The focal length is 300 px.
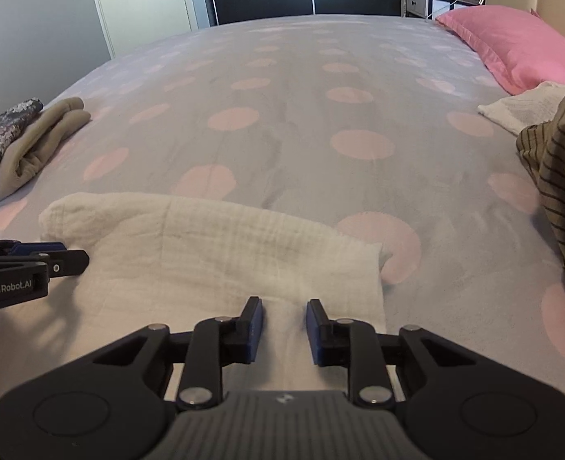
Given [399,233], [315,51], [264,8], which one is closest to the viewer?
[399,233]

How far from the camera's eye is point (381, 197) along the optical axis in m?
0.27

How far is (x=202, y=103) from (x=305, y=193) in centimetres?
29.8

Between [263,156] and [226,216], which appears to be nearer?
[226,216]

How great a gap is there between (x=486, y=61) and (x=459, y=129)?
0.51m

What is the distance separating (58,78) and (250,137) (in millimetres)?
2195

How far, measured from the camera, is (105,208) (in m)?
0.17

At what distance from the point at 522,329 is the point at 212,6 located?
2.60 m

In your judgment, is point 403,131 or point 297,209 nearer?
point 297,209

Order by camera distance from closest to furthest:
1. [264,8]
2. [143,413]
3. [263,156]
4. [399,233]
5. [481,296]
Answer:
[143,413]
[481,296]
[399,233]
[263,156]
[264,8]

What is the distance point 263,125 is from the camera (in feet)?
1.25

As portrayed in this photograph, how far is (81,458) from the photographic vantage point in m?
0.03

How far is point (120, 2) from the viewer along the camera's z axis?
173.5cm

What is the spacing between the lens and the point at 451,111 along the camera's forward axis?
1.268 feet

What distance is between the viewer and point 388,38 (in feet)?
2.44

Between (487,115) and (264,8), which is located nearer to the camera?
(487,115)

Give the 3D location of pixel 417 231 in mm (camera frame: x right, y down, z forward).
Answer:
(110, 1, 234)

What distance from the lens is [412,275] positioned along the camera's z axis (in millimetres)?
207

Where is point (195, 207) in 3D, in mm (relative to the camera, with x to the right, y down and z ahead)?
(-49, -13, 167)

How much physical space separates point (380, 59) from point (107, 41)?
2555mm

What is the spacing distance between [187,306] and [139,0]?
8.839 ft

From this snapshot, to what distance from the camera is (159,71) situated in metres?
0.70

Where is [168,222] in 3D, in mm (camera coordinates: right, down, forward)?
(-64, -4, 164)
